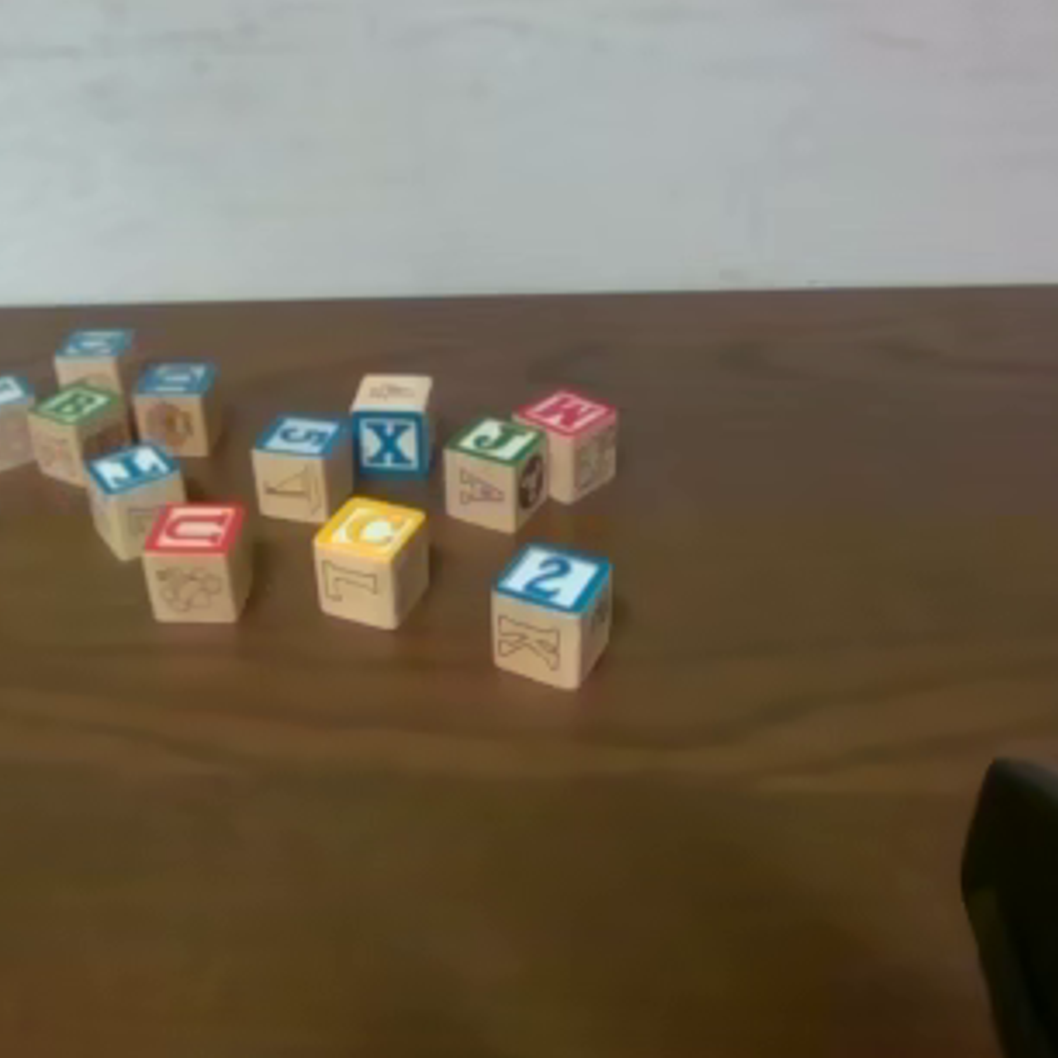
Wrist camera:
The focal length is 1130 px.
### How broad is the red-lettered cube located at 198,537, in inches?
1.4 inches

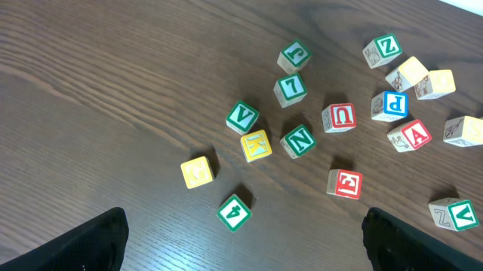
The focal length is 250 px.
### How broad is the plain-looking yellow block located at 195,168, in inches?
1.3 inches

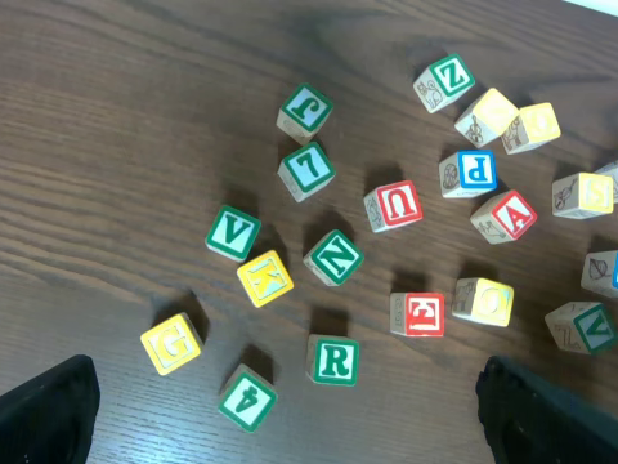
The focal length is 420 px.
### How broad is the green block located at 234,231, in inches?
1.2 inches

